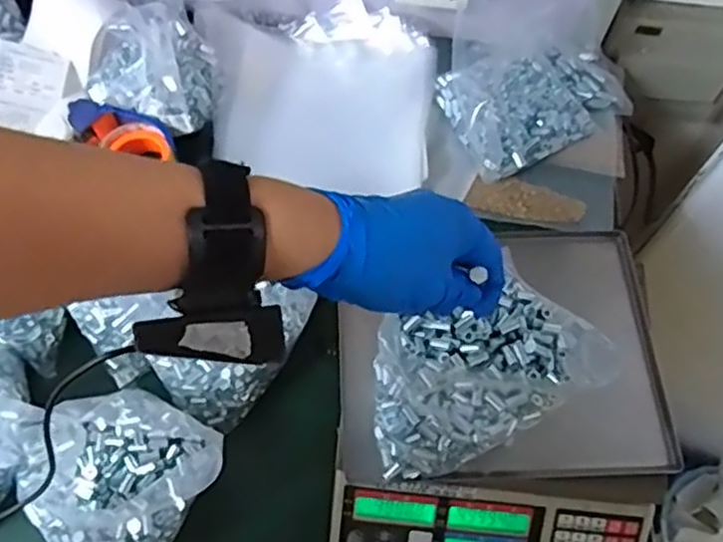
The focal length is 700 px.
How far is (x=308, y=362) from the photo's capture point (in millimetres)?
709

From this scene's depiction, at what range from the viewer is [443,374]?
1.727 feet

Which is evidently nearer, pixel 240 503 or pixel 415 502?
pixel 415 502

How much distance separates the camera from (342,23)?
2.894 ft

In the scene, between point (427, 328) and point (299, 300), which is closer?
point (427, 328)

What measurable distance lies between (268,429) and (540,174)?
1.407ft

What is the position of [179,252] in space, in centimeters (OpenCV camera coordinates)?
(-8.2, -0.8, 31.6)

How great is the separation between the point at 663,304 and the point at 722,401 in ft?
0.542

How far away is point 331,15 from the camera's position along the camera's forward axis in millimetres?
881

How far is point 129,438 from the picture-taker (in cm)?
60.1

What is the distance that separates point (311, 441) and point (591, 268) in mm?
321

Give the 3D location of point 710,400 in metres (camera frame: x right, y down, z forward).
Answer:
(0.515, 0.190, 1.027)

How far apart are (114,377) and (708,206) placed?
858 mm

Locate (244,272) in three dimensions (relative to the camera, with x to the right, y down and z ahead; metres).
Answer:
(-0.056, 0.001, 0.331)

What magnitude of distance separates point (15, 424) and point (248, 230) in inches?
16.01

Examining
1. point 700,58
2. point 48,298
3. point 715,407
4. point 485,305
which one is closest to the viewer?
point 48,298

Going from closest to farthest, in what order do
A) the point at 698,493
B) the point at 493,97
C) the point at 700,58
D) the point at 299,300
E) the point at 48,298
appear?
1. the point at 48,298
2. the point at 299,300
3. the point at 493,97
4. the point at 700,58
5. the point at 698,493

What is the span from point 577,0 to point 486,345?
0.504 meters

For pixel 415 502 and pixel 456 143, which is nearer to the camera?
pixel 415 502

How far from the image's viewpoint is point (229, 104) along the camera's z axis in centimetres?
83.2

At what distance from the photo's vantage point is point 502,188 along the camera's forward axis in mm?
814

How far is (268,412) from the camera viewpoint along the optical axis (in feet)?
2.314

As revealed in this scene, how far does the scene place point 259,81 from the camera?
2.816 ft
